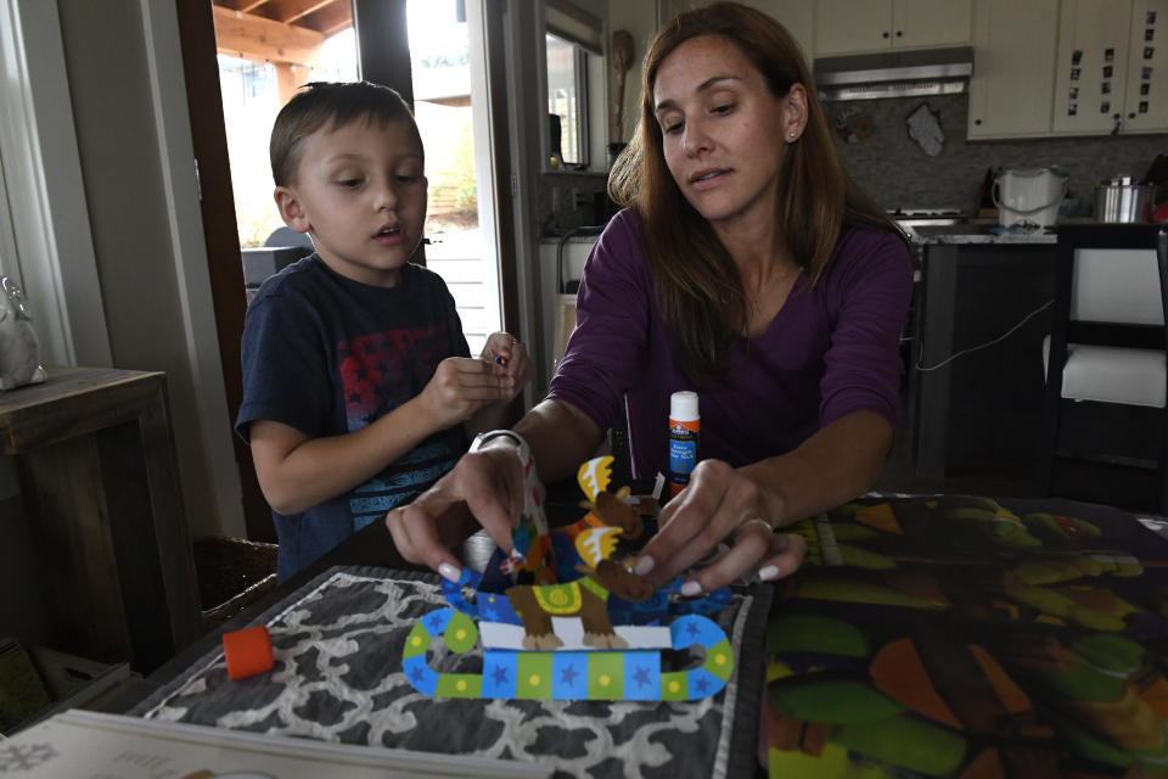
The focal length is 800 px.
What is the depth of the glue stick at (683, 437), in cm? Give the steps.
Edges: (683, 390), (683, 489)
Physical size ≈ 10.2 cm
Apparent size = 489 - 390 = 99 px
Distance = focal length * physical size / apparent size = 800 * 10.2 / 99 = 82.4 cm
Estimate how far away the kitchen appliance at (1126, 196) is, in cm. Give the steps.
Edges: (1095, 199), (1152, 199)
Physical size ≈ 22.5 cm
Apparent size = 1152 - 1095 = 57 px
Distance = focal length * physical size / apparent size = 800 * 22.5 / 57 = 315.8 cm
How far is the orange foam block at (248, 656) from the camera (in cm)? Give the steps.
Edges: (224, 658), (273, 646)
Physical size ≈ 3.4 cm
Apparent size = sqrt((273 - 224)^2 + (658 - 646)^2) = 50 px
Distance = focal length * physical size / apparent size = 800 * 3.4 / 50 = 54.4 cm
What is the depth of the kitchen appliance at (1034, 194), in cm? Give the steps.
Edges: (993, 195), (1064, 195)
Physical size ≈ 27.8 cm
Apparent size = 1064 - 993 = 71 px
Distance = focal length * physical size / apparent size = 800 * 27.8 / 71 = 313.2 cm
